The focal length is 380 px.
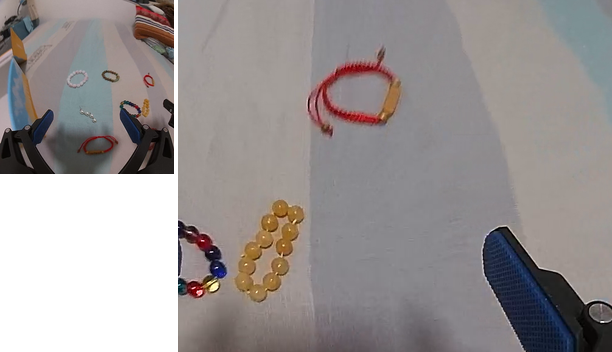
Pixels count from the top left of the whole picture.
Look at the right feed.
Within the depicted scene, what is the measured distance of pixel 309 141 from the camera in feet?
0.82

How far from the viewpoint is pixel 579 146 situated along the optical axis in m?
0.31

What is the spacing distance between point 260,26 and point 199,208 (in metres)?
0.18

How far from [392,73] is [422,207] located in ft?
0.39

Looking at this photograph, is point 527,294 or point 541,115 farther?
point 541,115

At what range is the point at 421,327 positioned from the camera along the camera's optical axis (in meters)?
0.21

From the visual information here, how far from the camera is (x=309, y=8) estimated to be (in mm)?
327

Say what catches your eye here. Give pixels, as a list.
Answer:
- multicolour bead bracelet [219,270]
- yellow bead bracelet [270,249]

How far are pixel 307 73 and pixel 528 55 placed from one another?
0.757 ft

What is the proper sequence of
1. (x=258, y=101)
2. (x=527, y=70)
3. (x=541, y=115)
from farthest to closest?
(x=527, y=70) > (x=541, y=115) > (x=258, y=101)

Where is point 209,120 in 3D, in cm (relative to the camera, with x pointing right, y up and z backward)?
(-13.1, 3.8, -24.1)

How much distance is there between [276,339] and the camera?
18.9 centimetres

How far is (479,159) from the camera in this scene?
278mm

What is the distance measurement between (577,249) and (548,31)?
0.27 meters

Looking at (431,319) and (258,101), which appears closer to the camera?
(431,319)

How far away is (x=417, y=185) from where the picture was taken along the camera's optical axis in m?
0.26

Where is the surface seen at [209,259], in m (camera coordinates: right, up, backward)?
(-0.106, -0.051, -0.196)

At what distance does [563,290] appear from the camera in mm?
84
